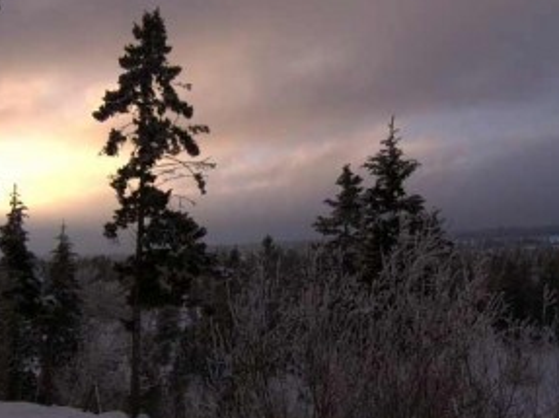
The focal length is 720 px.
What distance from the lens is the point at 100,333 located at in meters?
52.4

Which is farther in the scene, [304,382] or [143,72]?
[143,72]

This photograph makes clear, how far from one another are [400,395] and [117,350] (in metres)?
44.9

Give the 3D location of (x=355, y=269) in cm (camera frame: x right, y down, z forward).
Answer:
(279, 225, 2711)

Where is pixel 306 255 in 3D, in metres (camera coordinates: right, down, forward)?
(0.31, 0.56, 8.63)

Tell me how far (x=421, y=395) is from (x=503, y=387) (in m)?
1.52

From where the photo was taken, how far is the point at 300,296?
26.2 feet

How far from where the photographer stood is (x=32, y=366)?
134ft

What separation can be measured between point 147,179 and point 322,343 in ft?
51.3

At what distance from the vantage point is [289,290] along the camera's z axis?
8.39 meters

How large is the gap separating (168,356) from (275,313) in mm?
45695

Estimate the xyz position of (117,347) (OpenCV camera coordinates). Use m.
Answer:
(-12.25, 10.46, 53.96)

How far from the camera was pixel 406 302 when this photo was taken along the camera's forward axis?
7788mm

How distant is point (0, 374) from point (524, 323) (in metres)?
32.8

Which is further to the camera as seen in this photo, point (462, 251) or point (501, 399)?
point (462, 251)

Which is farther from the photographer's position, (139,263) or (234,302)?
(139,263)

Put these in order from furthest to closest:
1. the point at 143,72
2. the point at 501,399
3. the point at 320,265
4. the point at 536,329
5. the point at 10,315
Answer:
the point at 10,315
the point at 143,72
the point at 320,265
the point at 536,329
the point at 501,399

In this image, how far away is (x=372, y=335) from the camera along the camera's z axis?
8001mm

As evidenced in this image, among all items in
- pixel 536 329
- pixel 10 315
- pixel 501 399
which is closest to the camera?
pixel 501 399

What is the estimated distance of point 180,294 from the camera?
79.0 ft

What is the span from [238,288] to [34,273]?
83.2 ft

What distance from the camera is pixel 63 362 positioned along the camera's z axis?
1511 inches

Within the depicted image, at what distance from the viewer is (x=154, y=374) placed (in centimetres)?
4821
